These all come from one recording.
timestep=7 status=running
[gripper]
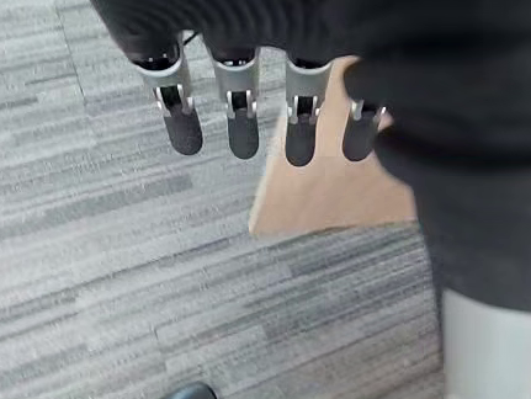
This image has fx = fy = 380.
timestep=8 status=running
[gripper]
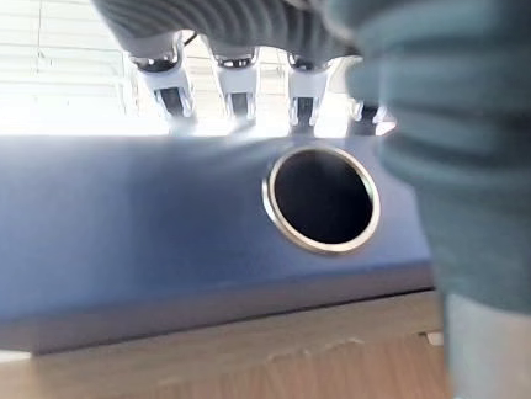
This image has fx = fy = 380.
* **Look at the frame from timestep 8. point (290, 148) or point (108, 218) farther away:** point (290, 148)
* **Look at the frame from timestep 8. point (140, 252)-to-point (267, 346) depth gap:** 3.8 cm
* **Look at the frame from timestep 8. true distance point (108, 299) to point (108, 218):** 2.3 cm
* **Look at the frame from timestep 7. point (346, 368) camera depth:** 53.9 cm
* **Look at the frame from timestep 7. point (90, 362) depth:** 48.6 cm
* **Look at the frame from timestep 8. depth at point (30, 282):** 9.3 cm
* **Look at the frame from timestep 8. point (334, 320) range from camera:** 15.3 cm
